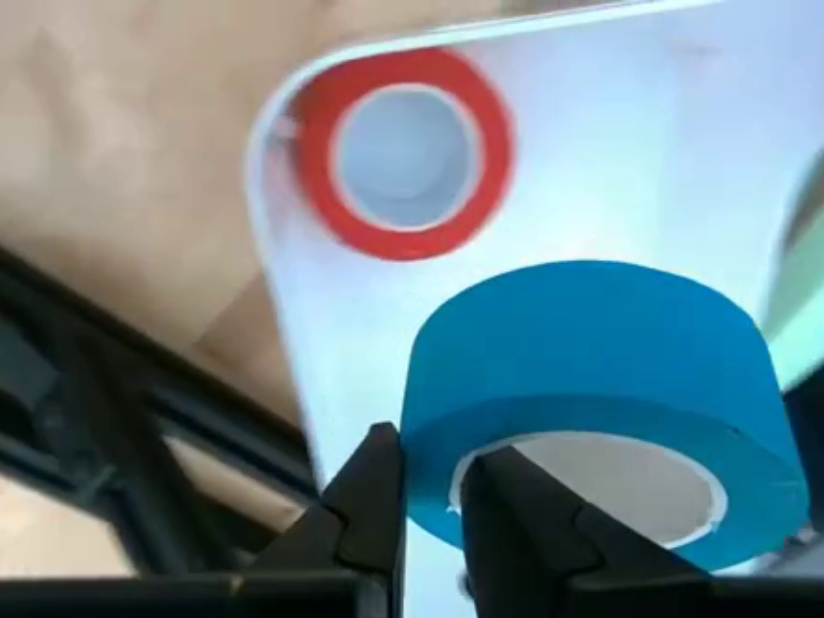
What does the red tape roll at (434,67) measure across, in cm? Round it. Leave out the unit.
7
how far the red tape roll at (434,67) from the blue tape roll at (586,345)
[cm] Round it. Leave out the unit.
12
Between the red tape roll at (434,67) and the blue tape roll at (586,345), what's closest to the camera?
blue tape roll
